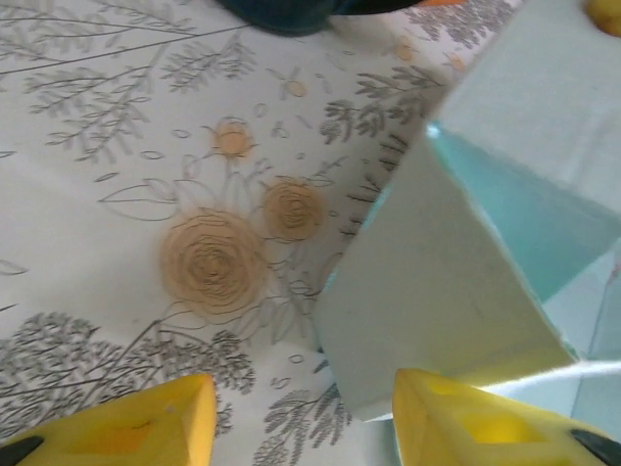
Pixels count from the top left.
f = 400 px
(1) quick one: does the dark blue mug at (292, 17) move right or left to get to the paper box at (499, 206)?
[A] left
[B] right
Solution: B
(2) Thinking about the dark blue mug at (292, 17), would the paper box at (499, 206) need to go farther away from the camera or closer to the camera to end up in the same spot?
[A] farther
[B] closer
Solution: A
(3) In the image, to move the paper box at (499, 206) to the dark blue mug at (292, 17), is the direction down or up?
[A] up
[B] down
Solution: A
